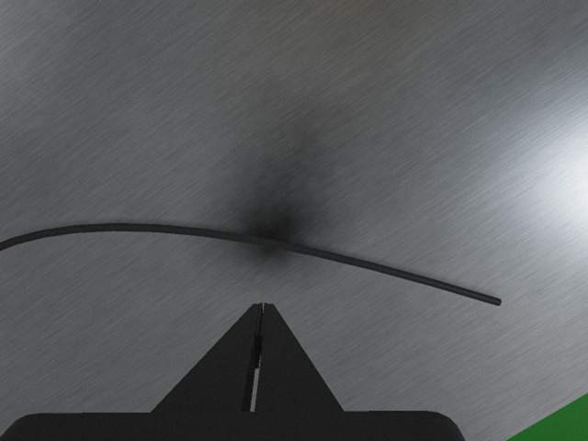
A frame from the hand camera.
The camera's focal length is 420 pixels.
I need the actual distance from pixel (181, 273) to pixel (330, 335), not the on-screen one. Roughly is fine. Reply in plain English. approx 3in
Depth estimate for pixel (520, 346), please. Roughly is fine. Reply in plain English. Somewhere near 9in.
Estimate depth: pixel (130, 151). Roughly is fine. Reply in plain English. Approximately 8in.
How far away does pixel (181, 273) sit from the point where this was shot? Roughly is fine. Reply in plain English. Approximately 8in.
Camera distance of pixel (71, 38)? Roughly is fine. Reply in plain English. Around 7in.
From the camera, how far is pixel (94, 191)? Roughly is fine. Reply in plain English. About 8in from the camera.
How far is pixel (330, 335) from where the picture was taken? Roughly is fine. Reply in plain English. The depth is 9in.
